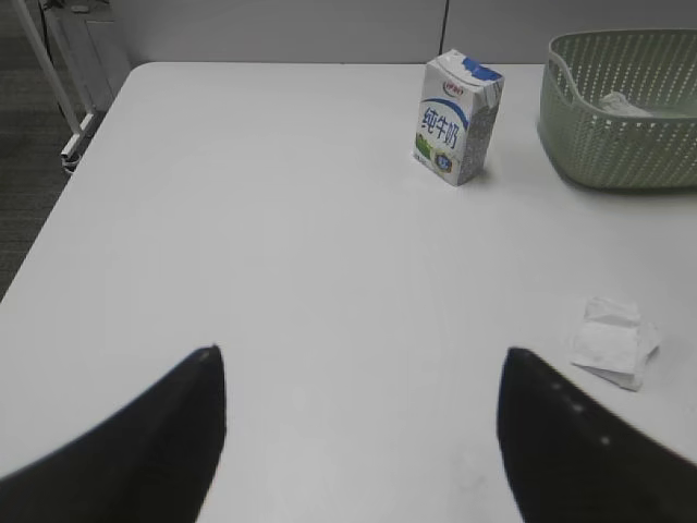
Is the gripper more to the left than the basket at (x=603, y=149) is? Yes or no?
Yes
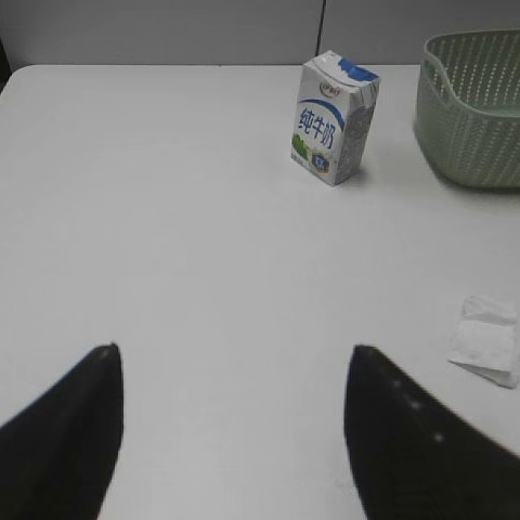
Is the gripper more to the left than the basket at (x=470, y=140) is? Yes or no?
Yes
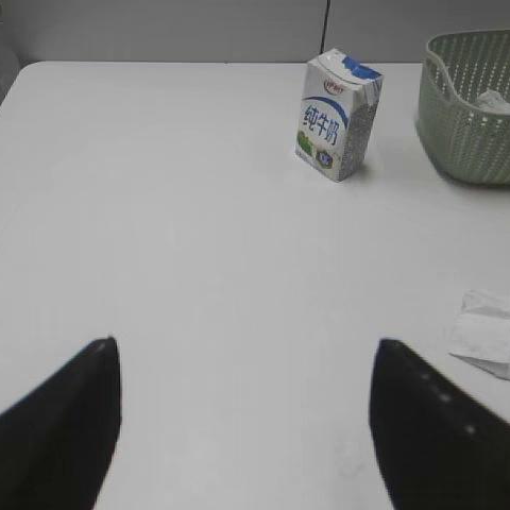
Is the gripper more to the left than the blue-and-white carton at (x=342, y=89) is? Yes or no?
Yes
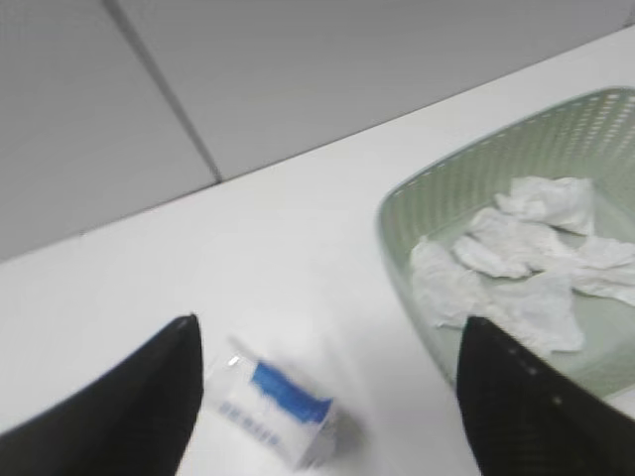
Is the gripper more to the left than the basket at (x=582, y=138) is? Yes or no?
Yes
